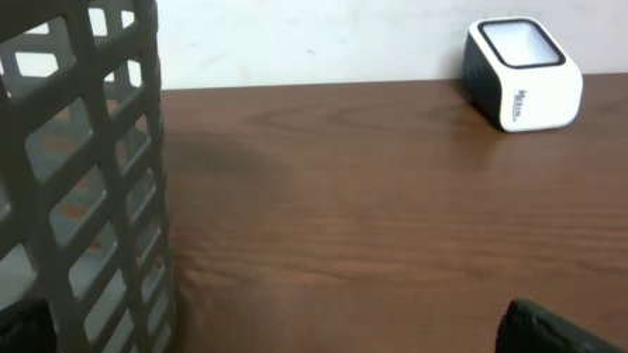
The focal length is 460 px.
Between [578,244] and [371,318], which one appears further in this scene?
[578,244]

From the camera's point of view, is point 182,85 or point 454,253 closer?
point 454,253

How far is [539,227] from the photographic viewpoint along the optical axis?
0.373 meters

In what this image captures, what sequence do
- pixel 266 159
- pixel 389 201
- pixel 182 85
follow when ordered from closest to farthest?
pixel 389 201, pixel 266 159, pixel 182 85

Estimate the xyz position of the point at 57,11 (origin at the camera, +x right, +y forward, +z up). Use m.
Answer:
(-0.063, 0.105, 0.040)

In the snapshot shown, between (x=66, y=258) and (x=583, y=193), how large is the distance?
414 mm

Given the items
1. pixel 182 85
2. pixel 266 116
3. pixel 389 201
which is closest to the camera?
pixel 389 201

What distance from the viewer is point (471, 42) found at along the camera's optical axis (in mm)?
519

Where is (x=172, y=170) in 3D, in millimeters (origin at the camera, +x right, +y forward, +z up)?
(-137, 433, 5)

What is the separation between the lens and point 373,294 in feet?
1.024

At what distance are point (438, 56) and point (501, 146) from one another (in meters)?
0.181

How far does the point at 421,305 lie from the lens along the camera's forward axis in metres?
0.305

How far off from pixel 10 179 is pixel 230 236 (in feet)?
0.856

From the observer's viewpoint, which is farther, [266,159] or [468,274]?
[266,159]

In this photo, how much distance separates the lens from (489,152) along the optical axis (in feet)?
1.520

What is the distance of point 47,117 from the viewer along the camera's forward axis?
10.8 cm

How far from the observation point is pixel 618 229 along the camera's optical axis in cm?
37.2

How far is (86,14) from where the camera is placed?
0.117 m

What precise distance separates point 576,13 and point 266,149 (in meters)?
0.431

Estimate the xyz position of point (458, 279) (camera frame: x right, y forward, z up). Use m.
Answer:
(0.098, 0.326, -0.070)

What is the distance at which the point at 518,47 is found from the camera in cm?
49.9

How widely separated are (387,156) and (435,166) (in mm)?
45

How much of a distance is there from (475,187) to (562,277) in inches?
4.24
